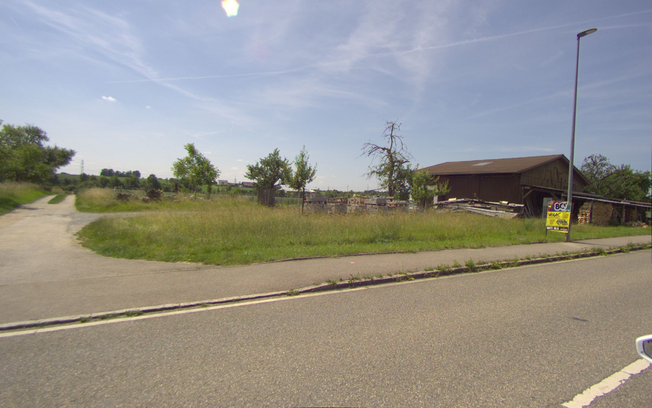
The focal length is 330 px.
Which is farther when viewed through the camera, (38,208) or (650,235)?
(38,208)

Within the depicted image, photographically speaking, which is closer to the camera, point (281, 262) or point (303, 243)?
point (281, 262)

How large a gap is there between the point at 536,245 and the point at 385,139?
52.3 ft

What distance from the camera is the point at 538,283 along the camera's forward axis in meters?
6.52

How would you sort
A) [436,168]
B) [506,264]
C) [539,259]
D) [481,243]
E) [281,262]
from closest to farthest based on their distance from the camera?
[281,262]
[506,264]
[539,259]
[481,243]
[436,168]

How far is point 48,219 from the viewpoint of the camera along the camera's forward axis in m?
15.2

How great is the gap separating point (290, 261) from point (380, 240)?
3.83 metres

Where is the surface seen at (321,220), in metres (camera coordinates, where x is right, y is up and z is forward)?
(-0.23, -0.41, 10.62)

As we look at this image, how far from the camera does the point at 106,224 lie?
39.7 ft

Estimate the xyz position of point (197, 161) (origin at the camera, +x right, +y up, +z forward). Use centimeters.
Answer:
(-1227, 409, 3143)

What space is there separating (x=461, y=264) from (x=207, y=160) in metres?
27.9

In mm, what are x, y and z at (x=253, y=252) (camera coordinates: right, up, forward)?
(-1667, -982, 7440)

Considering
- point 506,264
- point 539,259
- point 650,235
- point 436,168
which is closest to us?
point 506,264

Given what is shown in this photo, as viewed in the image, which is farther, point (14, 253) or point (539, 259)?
point (539, 259)

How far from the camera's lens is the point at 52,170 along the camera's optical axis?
4316 cm

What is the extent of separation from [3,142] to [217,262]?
2422 cm

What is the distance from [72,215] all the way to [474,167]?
111 feet

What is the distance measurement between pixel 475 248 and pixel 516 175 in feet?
86.3

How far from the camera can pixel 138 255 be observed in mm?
7592

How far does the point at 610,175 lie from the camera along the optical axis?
47764mm

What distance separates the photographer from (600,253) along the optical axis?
10.9 meters

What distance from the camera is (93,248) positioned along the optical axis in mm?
8914

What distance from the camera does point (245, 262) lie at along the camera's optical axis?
6.87 m
